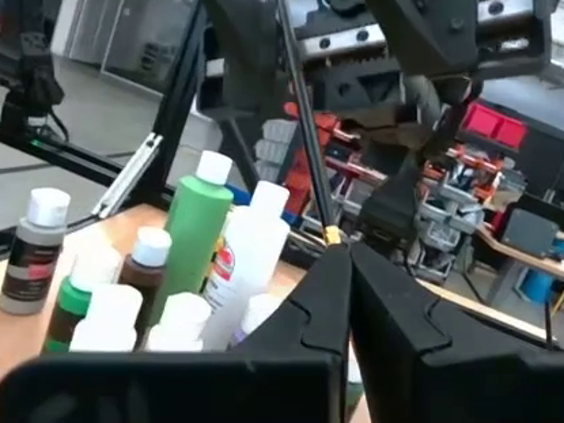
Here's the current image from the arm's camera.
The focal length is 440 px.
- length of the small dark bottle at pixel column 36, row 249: 4.0 in
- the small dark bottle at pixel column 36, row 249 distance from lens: 13.3 in
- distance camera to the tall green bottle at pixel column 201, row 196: 14.8 in
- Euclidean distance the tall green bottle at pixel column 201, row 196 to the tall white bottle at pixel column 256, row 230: 2.4 in
